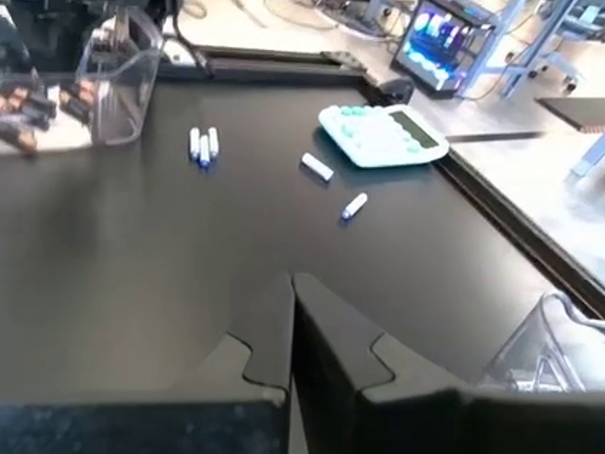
**Question:** Please verify whether the lens is less than 18 feet from the spot at pixel (470, 42). Write 1 for yes and 0 for no.
**Answer:** 1

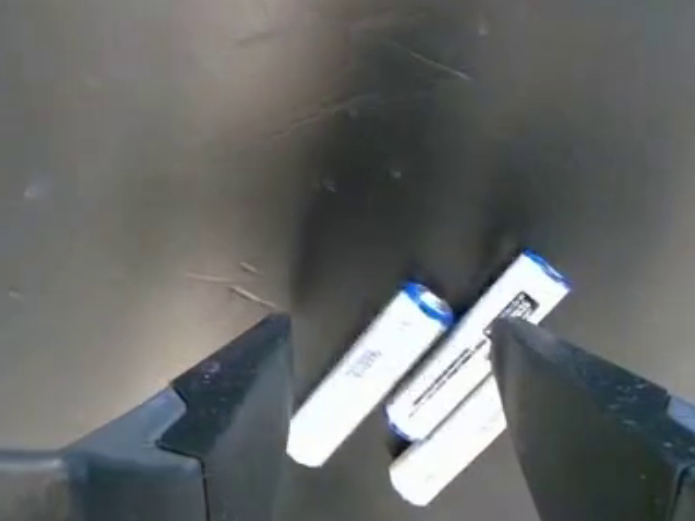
**Question:** Please verify whether the lens is less than 0.16 feet from the spot at pixel (156, 224). Write 1 for yes and 0 for no.
**Answer:** 0

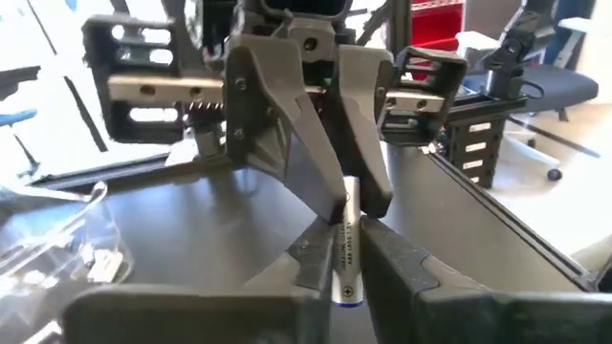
**Question:** Please verify whether the lens is less than 0.7 feet from the spot at pixel (120, 113). Write 1 for yes and 0 for no.
**Answer:** 1

